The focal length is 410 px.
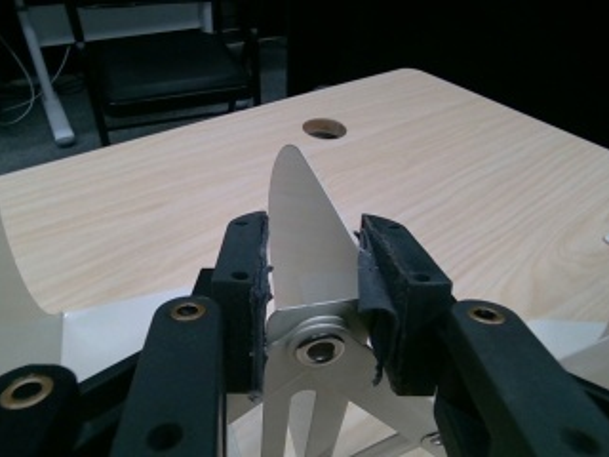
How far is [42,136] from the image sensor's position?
1540 millimetres

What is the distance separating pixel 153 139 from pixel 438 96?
374mm

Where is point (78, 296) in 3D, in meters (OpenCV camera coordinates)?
(-0.150, 0.045, 0.265)

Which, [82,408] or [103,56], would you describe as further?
[103,56]

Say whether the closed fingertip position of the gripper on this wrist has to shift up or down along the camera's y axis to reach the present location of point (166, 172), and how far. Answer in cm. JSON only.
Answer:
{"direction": "up", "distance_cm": 6.0}

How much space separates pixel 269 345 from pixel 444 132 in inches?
17.83

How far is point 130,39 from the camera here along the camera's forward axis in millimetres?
1237

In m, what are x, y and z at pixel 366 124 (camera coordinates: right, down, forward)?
(0.071, -0.120, 0.482)

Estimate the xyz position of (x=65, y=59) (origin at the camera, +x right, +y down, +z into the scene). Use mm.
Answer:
(-1053, -743, 1747)

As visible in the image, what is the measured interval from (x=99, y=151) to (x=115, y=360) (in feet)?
0.790

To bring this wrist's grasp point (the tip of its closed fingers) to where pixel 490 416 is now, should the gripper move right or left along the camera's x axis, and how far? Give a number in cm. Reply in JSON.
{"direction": "right", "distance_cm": 2.2}

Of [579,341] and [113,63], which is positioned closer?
[579,341]

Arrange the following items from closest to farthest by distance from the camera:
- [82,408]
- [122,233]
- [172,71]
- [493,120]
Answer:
[82,408] < [122,233] < [493,120] < [172,71]

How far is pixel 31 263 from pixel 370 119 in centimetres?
37.8

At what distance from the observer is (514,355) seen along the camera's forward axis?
62mm

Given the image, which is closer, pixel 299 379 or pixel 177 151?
pixel 299 379

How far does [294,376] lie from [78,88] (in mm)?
2180

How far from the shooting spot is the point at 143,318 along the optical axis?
0.257m

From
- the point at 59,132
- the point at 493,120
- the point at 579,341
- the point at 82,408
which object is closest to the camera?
the point at 82,408

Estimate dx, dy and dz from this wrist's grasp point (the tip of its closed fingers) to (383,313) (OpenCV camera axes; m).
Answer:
(0.013, 0.009, -0.033)

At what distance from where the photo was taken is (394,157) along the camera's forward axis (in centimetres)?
43.3

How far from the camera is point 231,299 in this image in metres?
0.075

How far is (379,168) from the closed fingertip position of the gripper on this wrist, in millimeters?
316

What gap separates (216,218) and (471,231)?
0.212 m

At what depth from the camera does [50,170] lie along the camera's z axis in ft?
1.198

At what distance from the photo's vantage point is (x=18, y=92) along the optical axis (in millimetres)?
1749

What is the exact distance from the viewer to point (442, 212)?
36.9 centimetres
